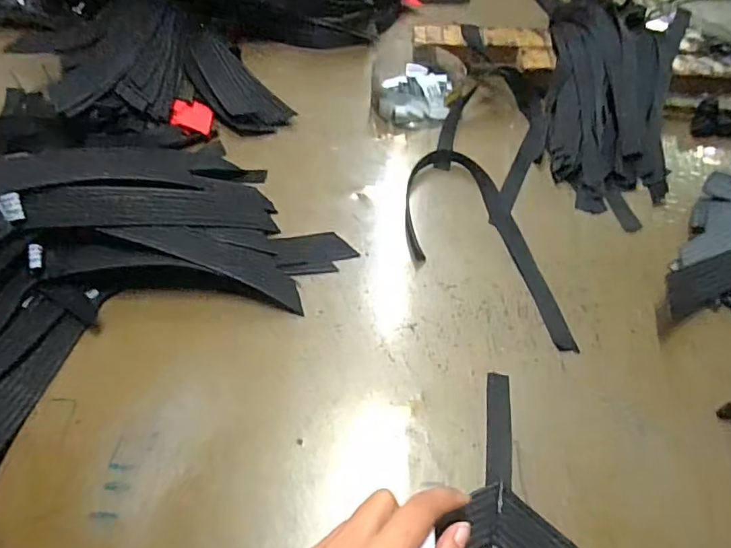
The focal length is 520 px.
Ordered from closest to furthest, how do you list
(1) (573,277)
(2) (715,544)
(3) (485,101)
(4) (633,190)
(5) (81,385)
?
(2) (715,544) < (5) (81,385) < (1) (573,277) < (4) (633,190) < (3) (485,101)

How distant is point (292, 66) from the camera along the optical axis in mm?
591

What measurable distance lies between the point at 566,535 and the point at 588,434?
0.073 meters

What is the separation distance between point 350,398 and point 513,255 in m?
0.191

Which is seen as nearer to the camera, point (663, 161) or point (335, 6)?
point (663, 161)

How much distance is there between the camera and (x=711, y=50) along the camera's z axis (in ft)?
1.861

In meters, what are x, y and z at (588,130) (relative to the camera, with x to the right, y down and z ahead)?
(0.224, -0.144, 0.509)

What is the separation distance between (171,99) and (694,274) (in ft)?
1.697

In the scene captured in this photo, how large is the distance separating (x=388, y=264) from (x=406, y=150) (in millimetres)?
144

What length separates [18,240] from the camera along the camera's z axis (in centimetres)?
40.9

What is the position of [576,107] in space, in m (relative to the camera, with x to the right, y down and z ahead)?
(0.215, -0.169, 0.516)

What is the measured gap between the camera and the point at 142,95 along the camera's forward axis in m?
0.523

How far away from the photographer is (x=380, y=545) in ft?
0.834

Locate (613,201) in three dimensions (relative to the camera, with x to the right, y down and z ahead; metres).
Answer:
(0.238, -0.069, 0.484)

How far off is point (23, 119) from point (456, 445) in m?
0.447

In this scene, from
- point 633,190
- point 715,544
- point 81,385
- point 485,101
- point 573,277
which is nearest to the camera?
point 715,544

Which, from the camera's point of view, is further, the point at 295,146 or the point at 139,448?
the point at 295,146

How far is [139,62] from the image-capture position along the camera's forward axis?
0.530 metres

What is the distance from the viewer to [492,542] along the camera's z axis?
316 millimetres

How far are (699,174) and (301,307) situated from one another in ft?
1.322

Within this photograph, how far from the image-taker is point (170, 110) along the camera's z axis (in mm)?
533

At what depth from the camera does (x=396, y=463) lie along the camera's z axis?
355mm
